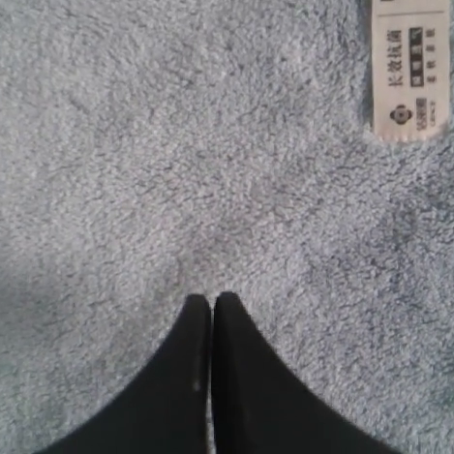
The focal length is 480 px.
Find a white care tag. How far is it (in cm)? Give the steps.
Location: (408, 17)
Edges: (373, 65), (449, 65)
Apparent size = 449 − 373 = 76 px
Real size ≈ 2.0 cm
Distance from the camera = focal length × real size / apparent size = 480 × 2.0 / 76 = 12.6 cm
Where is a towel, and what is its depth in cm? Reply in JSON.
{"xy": [125, 151], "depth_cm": 14.7}
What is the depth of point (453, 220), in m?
0.13
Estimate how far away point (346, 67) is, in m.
0.14
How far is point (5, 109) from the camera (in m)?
0.15
